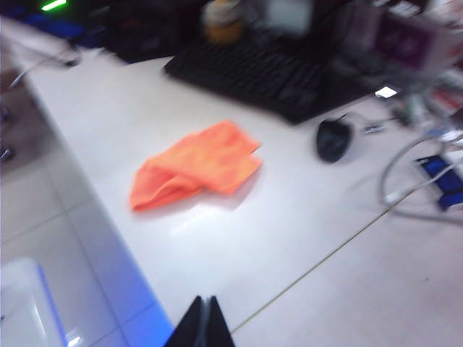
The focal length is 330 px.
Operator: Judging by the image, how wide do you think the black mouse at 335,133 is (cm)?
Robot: around 5.7 cm
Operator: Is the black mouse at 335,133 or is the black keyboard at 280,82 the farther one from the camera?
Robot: the black keyboard
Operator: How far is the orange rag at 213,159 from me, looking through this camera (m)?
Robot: around 0.555 m
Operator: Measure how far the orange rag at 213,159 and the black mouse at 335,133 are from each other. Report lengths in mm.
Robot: around 217 mm
